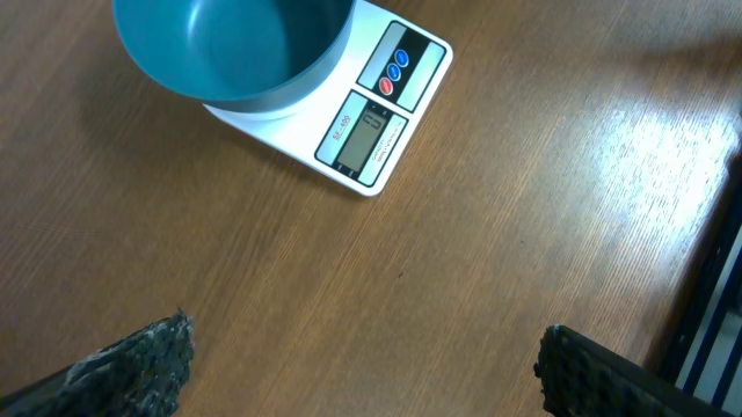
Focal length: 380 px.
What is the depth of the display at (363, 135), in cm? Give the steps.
Physical size: about 5.1 cm
Opposite edges: (347, 166), (376, 114)
Apparent size = sqrt((376 - 347)^2 + (166 - 114)^2) = 60 px
Depth = focal length * physical size / apparent size = 380 * 5.1 / 60 = 32.3 cm
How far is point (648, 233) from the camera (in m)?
0.310
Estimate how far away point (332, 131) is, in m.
0.315
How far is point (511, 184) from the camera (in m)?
0.322
